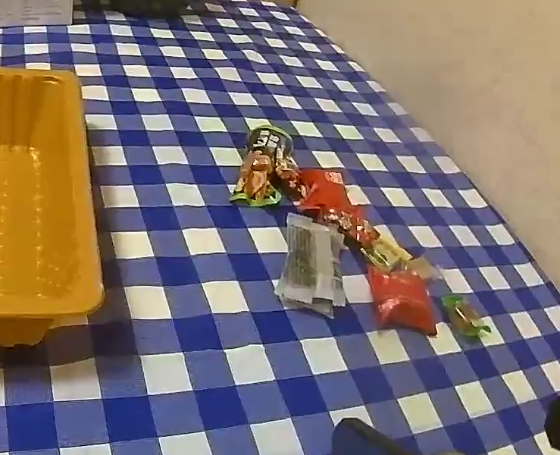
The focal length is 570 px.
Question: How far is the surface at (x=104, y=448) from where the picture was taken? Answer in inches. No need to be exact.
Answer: I'd estimate 11in.

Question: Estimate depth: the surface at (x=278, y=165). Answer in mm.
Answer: About 504mm.

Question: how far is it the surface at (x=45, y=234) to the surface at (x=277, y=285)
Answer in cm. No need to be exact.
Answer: It's about 17cm.

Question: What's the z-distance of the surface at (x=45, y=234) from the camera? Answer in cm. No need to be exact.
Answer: 38cm.

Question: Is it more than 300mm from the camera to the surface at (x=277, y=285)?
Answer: Yes

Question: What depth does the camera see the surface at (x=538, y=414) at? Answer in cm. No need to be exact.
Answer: I'd estimate 40cm.

